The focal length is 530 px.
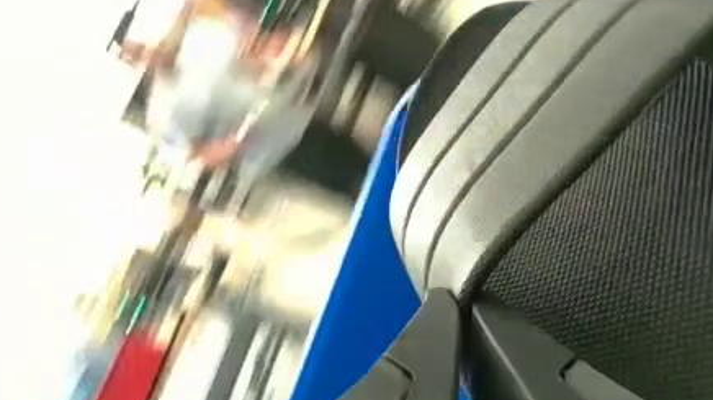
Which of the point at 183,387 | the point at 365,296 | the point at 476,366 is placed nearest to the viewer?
the point at 476,366

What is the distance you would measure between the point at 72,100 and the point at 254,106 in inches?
42.02

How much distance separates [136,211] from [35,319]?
32.88 inches

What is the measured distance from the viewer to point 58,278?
3376 mm

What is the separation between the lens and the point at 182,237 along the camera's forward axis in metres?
3.56

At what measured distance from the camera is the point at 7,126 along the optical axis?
11.241 ft

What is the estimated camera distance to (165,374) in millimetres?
2923

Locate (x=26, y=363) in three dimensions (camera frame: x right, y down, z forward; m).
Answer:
(-1.910, 0.961, 3.294)

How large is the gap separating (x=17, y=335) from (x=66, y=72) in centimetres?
159.9

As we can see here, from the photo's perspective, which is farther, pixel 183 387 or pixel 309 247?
pixel 309 247

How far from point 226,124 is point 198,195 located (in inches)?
19.53

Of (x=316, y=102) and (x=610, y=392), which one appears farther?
(x=316, y=102)

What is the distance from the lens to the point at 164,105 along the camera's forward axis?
359.3cm

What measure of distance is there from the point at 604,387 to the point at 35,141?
12.848ft

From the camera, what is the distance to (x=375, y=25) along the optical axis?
12.571ft

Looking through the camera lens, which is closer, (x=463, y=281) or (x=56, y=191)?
(x=463, y=281)

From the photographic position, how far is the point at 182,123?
11.833ft

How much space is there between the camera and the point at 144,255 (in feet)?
11.51

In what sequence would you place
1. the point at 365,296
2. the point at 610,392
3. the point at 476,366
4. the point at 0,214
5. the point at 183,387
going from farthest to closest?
1. the point at 0,214
2. the point at 183,387
3. the point at 365,296
4. the point at 476,366
5. the point at 610,392

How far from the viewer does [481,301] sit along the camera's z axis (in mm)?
95

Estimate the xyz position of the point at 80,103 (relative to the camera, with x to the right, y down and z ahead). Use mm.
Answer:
(-1672, -587, 3506)

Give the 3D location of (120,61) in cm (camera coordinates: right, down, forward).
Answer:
(-146.3, -86.8, 356.7)

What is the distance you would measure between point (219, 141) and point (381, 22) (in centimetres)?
140.4
